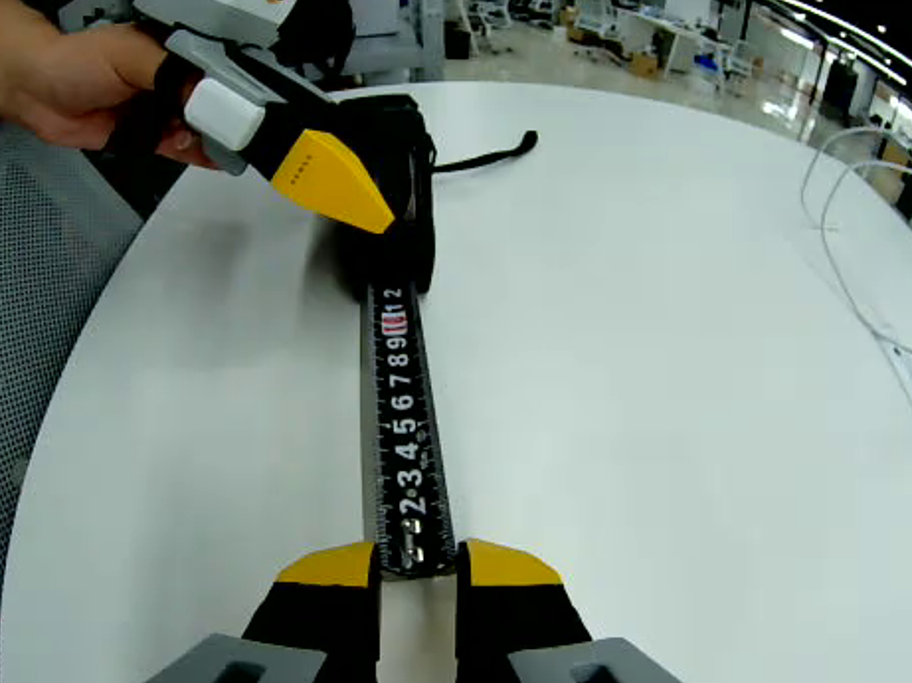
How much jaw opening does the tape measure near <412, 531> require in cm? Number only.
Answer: 2.2
